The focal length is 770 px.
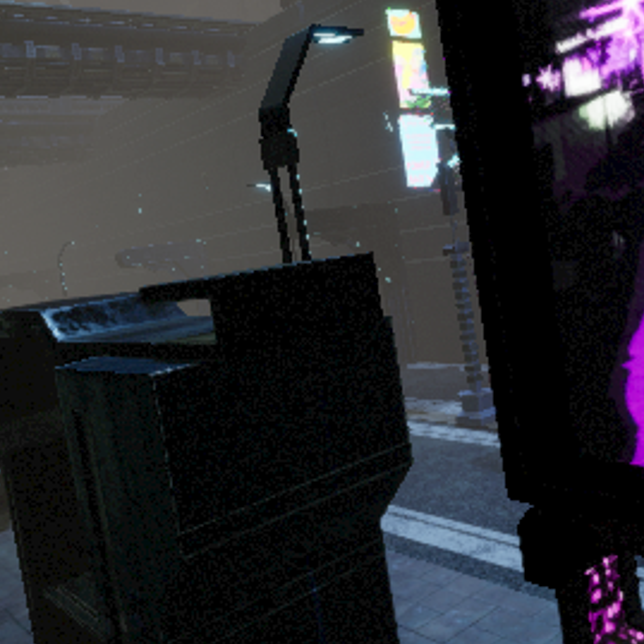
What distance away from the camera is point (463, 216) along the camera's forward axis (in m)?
20.7

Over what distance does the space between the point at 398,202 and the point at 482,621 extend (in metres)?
16.3

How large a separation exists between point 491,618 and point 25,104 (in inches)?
1423

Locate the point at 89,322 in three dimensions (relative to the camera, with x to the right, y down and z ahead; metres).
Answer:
(-1.88, -0.02, 6.66)

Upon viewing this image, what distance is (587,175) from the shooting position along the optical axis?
8.19ft

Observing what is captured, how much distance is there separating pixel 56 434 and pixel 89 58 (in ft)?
61.9

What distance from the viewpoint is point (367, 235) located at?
72.2 feet

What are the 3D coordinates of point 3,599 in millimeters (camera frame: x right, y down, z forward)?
(-4063, 3600, 10816)

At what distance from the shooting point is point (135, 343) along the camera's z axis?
16.9 ft

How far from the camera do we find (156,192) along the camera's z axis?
35929mm

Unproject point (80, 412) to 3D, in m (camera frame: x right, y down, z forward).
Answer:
(-1.57, 0.59, 5.41)

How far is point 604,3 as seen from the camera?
2321 mm

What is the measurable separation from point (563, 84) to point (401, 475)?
11.3 ft

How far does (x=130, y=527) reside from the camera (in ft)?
16.0

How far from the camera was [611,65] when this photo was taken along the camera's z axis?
2.34 m

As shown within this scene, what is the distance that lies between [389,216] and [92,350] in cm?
1745

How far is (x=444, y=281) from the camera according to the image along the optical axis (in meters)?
21.7
